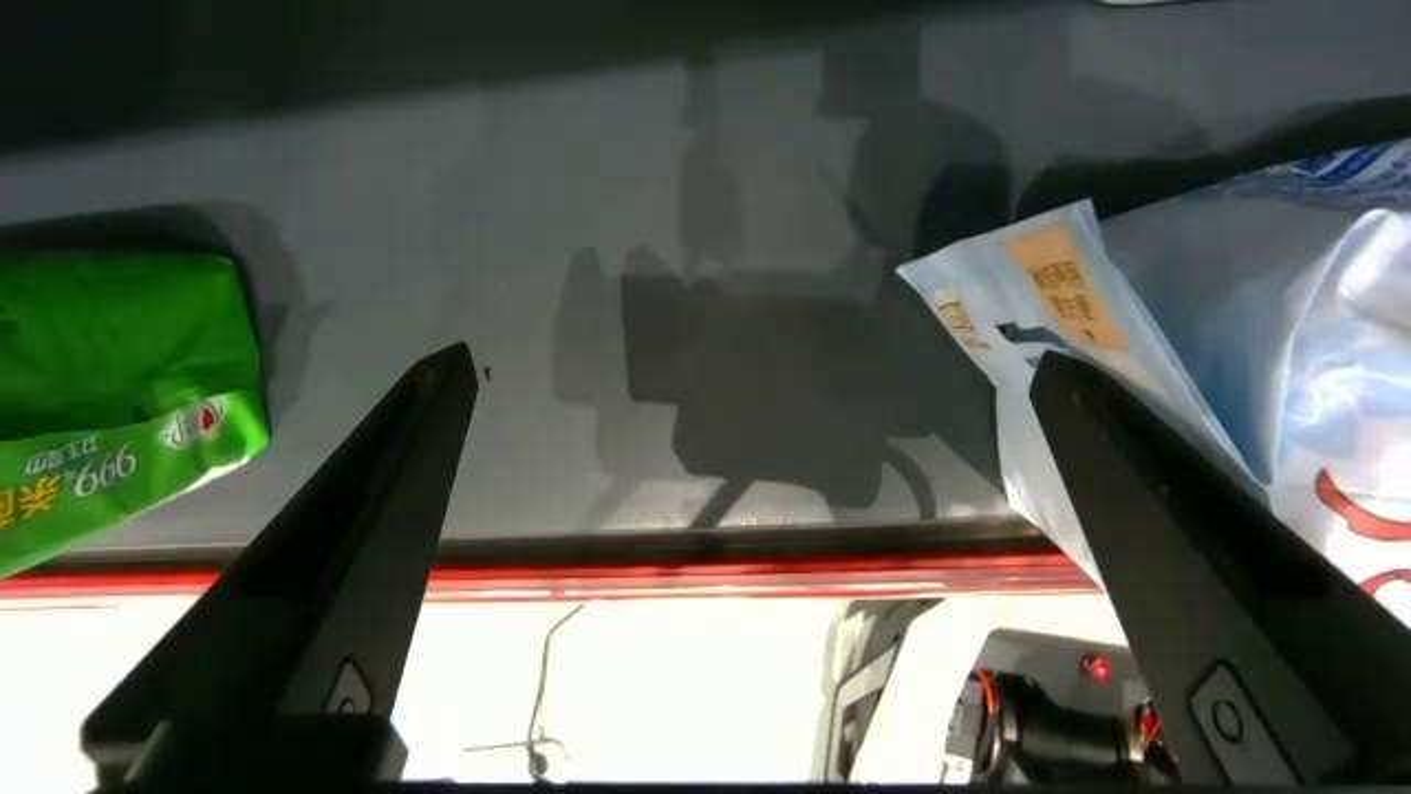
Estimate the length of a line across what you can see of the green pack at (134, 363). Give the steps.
Physical size ≈ 6.7 cm
Edge pixels: (134, 256), (134, 514)
Size in pixels = 514 - 256 = 258 px
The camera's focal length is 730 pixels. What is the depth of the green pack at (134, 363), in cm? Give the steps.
Depth = focal length * physical size / size in pixels = 730 * 6.7 / 258 = 19.0 cm
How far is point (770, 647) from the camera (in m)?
1.132
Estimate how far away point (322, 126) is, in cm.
21.7
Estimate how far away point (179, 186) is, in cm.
22.5
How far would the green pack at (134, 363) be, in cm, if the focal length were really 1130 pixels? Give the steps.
Depth = focal length * physical size / size in pixels = 1130 * 6.7 / 258 = 29.3 cm
